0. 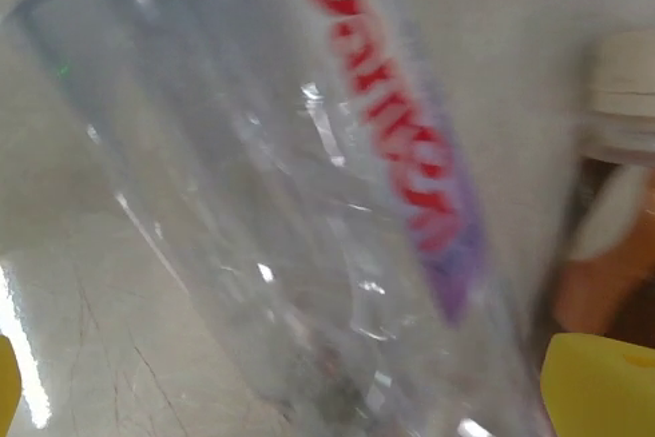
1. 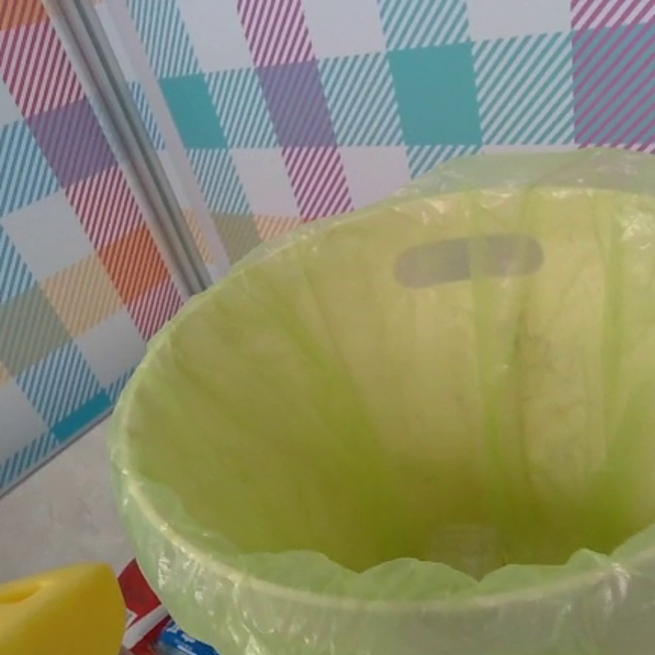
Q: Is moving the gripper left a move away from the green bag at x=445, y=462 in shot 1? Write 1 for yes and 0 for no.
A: 1
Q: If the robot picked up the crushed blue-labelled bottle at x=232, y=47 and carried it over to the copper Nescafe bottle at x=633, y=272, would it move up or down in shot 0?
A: down
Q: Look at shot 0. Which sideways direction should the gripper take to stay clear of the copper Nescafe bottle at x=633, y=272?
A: left
